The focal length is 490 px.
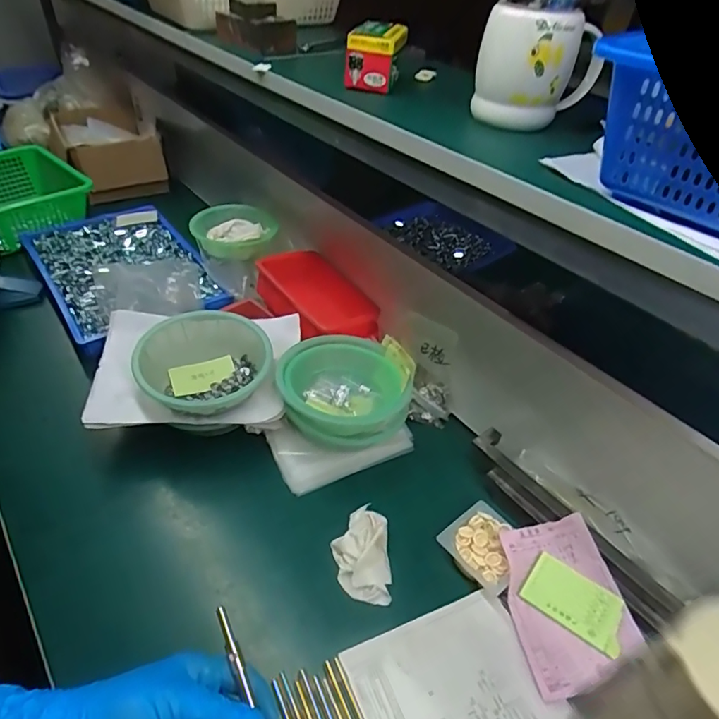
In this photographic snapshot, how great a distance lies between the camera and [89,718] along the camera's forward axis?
0.855 ft

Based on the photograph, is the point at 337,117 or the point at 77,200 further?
the point at 77,200

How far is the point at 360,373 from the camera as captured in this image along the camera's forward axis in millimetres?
777

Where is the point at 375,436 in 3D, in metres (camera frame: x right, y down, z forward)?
(0.022, 0.108, 0.691)

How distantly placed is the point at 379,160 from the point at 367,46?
13.0cm

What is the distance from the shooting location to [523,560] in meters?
0.606

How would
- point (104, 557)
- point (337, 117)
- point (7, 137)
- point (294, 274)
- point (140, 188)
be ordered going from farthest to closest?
point (7, 137) → point (140, 188) → point (294, 274) → point (104, 557) → point (337, 117)

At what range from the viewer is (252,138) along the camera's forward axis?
3.984 ft

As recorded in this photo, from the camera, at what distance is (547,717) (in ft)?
1.691

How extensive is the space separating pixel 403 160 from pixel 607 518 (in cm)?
49.1

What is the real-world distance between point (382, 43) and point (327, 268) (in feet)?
1.472

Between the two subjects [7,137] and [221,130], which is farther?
[7,137]

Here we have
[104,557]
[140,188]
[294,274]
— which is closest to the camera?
[104,557]

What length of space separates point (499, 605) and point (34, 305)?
0.948 m

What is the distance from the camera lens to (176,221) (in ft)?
4.395

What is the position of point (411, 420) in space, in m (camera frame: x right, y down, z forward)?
(0.083, 0.099, 0.797)

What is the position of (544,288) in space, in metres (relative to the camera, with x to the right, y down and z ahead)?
(0.350, -0.135, 0.958)

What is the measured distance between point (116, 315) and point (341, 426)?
41.6 centimetres

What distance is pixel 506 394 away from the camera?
884 millimetres

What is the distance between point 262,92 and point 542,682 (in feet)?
2.566

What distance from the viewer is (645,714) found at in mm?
287

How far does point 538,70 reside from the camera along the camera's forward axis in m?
0.458
